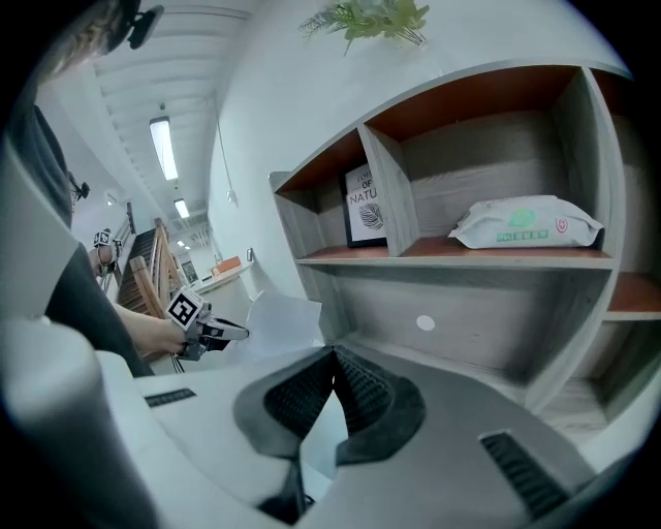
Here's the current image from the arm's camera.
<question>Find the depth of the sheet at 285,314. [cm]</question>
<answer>38.1cm</answer>
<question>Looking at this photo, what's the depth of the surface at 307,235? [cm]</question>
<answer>48.9cm</answer>
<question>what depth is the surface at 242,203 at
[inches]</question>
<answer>41.7in</answer>
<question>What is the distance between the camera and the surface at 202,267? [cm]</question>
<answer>474.9cm</answer>
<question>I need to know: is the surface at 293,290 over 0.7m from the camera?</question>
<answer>yes</answer>
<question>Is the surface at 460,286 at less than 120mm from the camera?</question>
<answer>no</answer>
